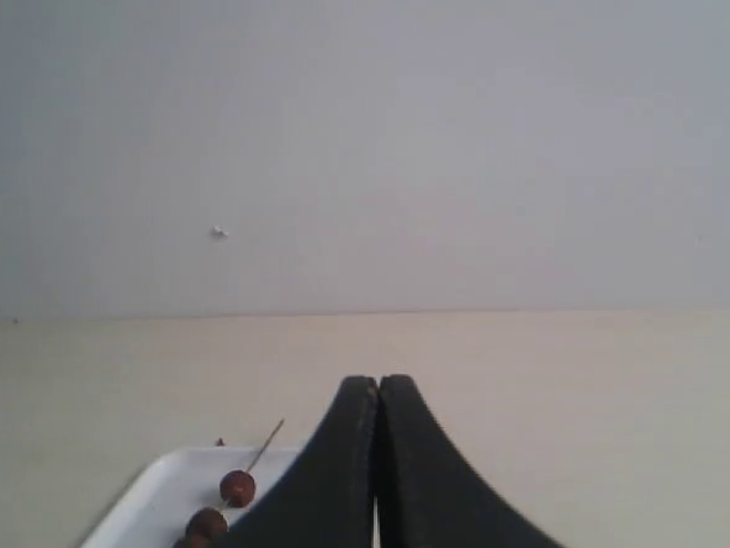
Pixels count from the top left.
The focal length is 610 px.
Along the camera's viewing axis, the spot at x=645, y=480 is 43.7 cm out.
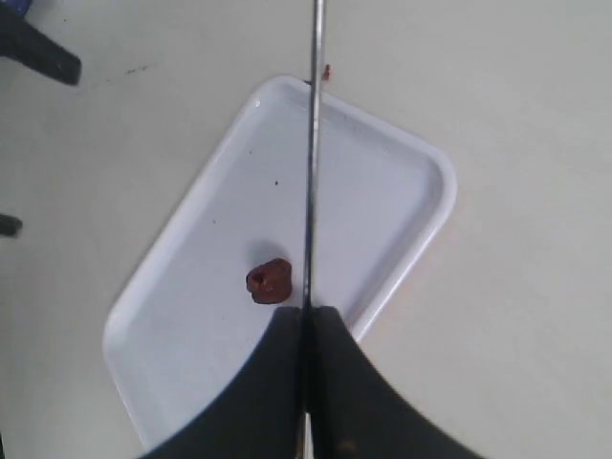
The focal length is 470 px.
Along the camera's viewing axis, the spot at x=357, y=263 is 26.6 cm out.
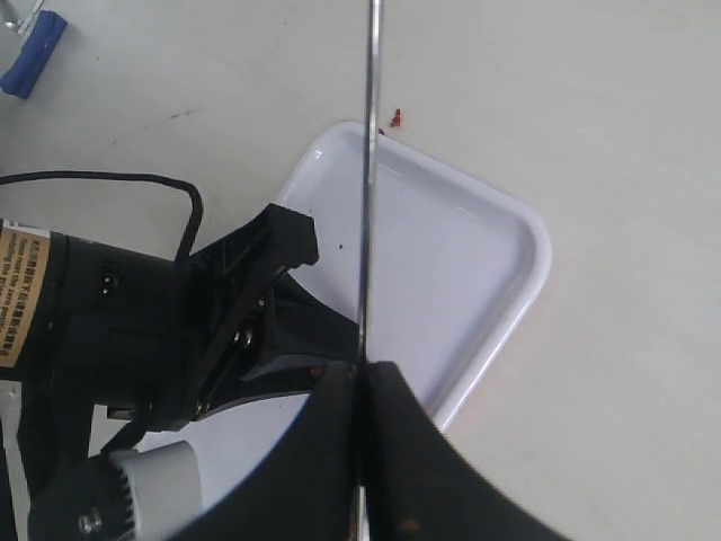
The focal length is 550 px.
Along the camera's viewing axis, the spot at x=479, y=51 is 32.3 cm out.
